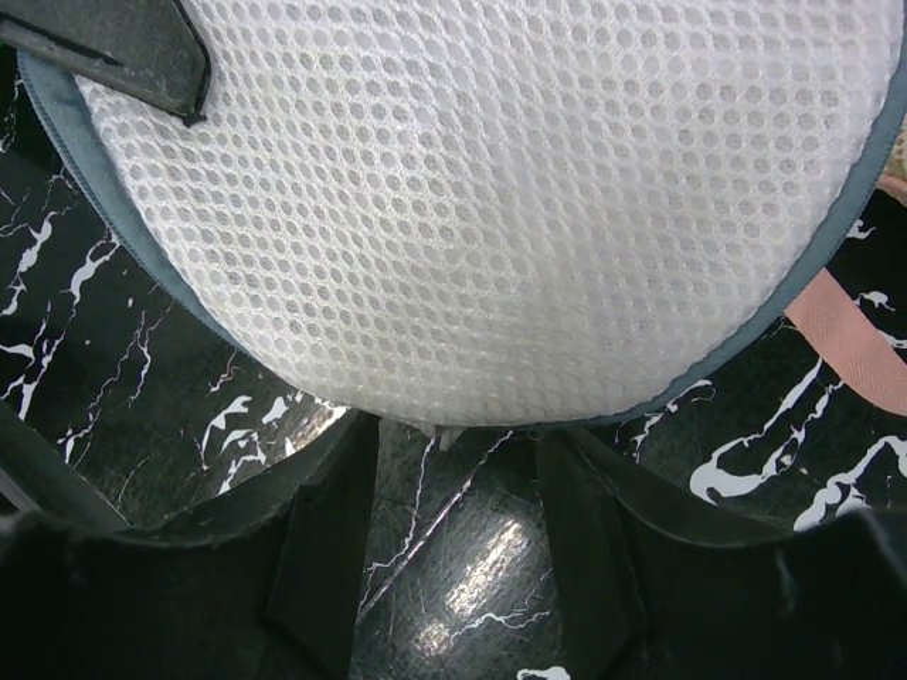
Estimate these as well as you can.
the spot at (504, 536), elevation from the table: 0.0cm.
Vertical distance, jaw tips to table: 8.3cm.
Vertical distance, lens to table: 23.0cm.
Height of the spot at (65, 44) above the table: 14.8cm.
